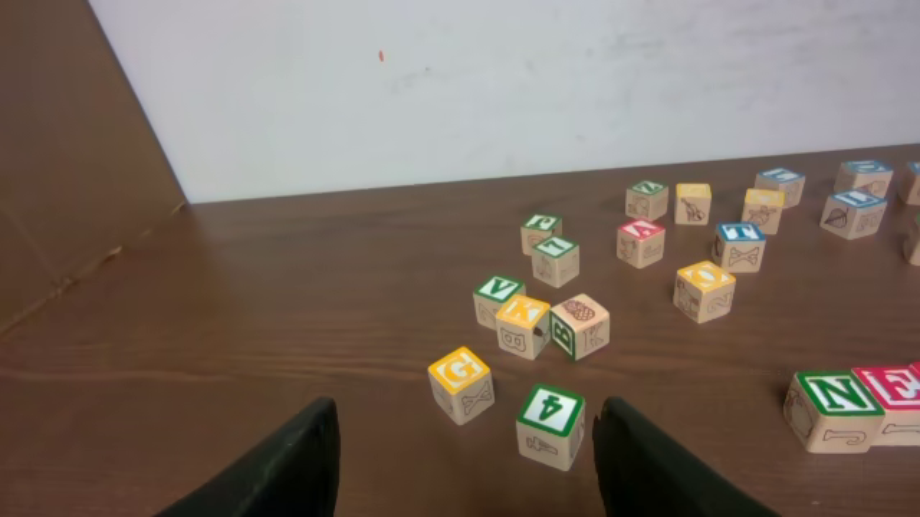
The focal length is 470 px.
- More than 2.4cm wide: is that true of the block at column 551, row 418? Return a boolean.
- true
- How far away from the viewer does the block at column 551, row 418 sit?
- The block at column 551, row 418 sits about 25.3cm away.
